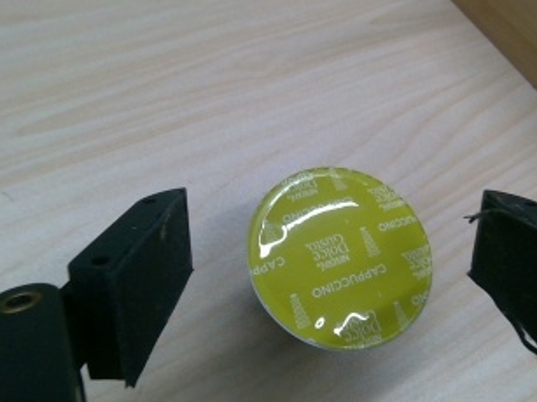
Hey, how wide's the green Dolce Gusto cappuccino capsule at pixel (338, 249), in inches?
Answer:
2.0 inches
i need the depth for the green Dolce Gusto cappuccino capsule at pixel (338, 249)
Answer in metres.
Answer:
0.105 metres
